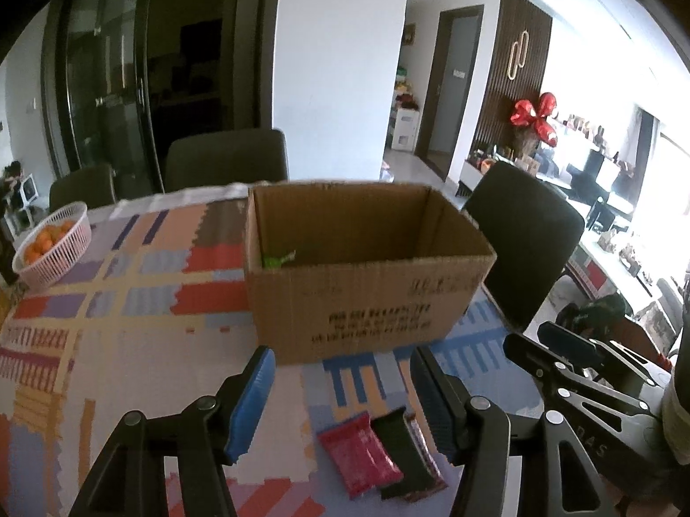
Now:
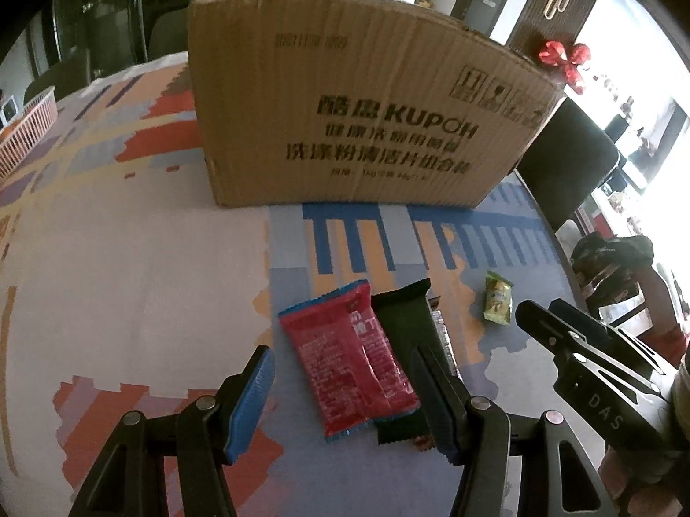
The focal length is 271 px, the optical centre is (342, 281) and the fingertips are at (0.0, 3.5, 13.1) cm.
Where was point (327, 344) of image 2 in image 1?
[346, 448]
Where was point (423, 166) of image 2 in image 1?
[398, 331]
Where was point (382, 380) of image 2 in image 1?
[379, 465]
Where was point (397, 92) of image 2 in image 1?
[374, 303]
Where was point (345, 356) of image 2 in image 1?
[357, 454]
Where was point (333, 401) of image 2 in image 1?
[353, 478]
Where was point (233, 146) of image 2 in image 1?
[280, 340]
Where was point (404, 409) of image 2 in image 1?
[394, 480]
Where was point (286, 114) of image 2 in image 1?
[310, 324]
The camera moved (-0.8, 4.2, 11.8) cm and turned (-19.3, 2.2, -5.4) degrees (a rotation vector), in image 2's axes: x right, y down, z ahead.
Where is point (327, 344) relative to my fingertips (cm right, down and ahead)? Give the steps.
In image 1: (346, 448)
Lens distortion: too large to triangulate
Estimated depth ≈ 14.3 cm
Right of the camera = (x - centre x) · depth / focal length = (327 - 342) · 14.3 / 271 = -0.8 cm
Down from the camera = (y - centre y) · depth / focal length = (344 - 281) · 14.3 / 271 = 3.3 cm
From the fingertips = (right, down, depth) - fingertips = (-0.8, 3.3, 14.3) - (0.0, 3.5, 13.1) = (-0.8, -0.2, 1.2) cm
Between the fingers? maybe
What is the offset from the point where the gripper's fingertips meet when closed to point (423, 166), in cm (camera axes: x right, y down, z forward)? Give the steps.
In image 1: (398, 331)
Lens distortion: too large to triangulate
Estimated depth ≈ 17.4 cm
Right of the camera ≈ 5.7 cm
Down from the camera ≈ -8.2 cm
From the fingertips = (right, down, depth) - fingertips = (5.7, -8.2, 17.4) - (0.0, 3.5, 13.1) = (5.7, -11.7, 4.3) cm
Between the fingers? no
